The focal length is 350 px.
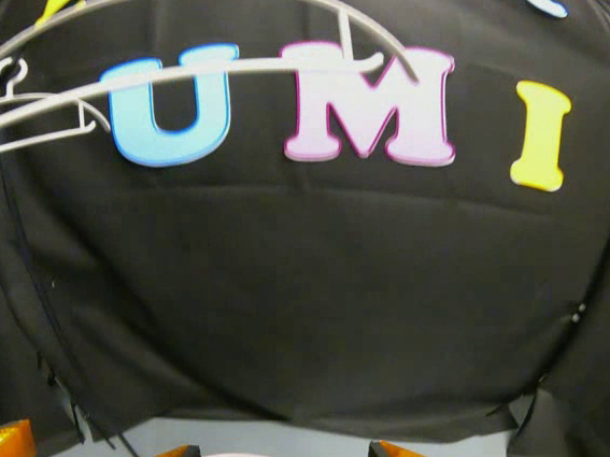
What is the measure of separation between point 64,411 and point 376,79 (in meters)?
1.52

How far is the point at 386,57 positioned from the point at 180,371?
114.1 centimetres

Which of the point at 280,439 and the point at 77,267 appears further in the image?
the point at 280,439

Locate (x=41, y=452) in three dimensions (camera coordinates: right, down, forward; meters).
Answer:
(-1.059, 0.933, 0.781)

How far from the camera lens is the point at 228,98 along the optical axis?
675 millimetres

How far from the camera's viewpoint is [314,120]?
0.69m

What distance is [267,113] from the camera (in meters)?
0.69

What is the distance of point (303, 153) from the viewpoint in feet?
2.33

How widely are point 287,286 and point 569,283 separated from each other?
2.675ft

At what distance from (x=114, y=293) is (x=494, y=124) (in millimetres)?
1076

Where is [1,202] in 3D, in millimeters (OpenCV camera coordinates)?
(-838, -148, 698)

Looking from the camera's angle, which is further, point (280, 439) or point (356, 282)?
point (280, 439)

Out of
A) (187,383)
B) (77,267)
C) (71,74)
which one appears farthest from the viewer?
(187,383)

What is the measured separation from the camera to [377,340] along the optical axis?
2.839 ft

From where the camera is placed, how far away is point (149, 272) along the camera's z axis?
80.5 cm

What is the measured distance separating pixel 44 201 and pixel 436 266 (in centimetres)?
102.5

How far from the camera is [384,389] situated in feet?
3.09

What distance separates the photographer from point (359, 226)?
761 mm

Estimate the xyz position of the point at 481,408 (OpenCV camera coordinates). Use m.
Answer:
(0.684, 0.708, 1.002)

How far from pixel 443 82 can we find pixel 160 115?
24.05 inches

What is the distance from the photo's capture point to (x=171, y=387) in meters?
0.98

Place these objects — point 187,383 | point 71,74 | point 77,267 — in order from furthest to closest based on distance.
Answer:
1. point 187,383
2. point 77,267
3. point 71,74

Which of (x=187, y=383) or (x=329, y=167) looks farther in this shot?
(x=187, y=383)
